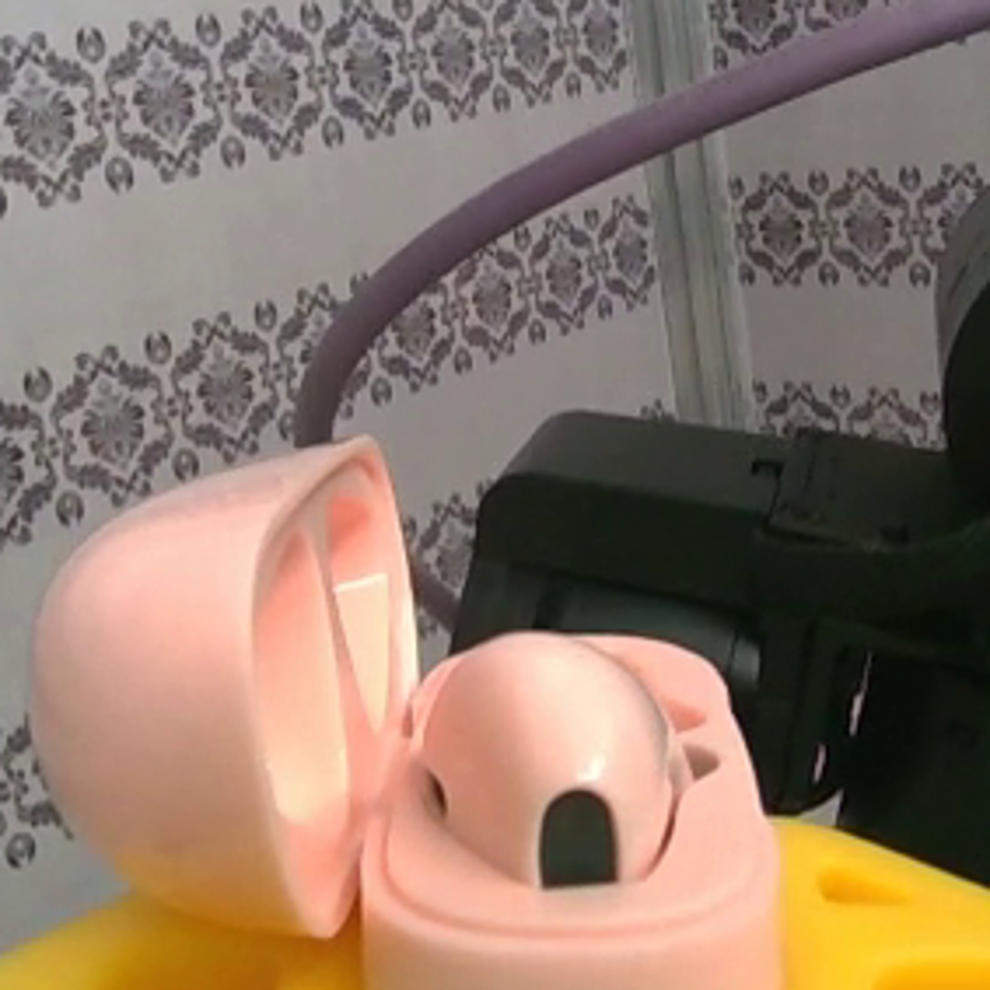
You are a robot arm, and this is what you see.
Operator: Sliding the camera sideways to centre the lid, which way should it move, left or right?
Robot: left
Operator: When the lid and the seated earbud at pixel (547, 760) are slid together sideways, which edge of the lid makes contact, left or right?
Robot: right
